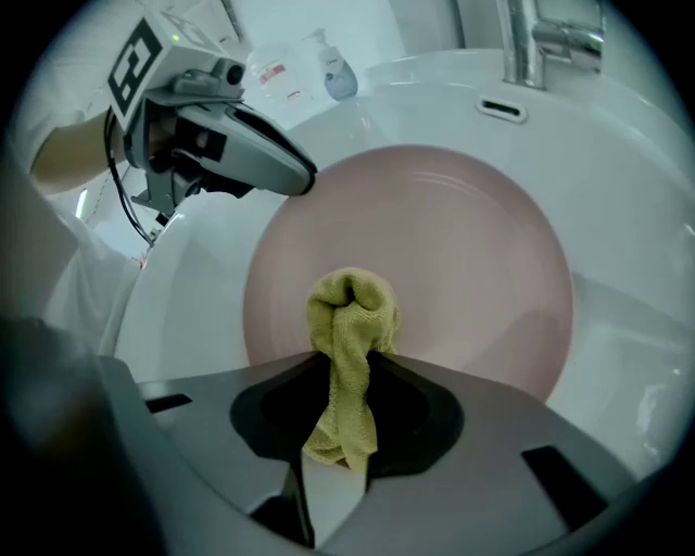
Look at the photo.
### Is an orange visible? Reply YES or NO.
NO

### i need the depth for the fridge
The camera can't see the fridge from here.

